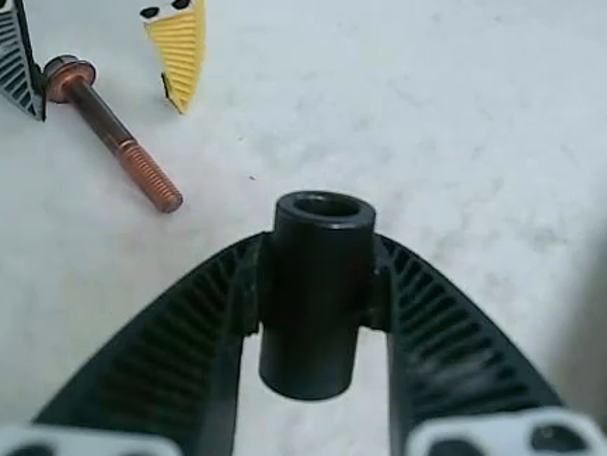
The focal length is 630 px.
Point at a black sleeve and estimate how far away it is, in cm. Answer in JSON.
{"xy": [316, 228], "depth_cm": 12.1}
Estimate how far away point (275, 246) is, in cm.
12.8
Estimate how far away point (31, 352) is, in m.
0.193
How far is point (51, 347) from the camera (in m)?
0.195
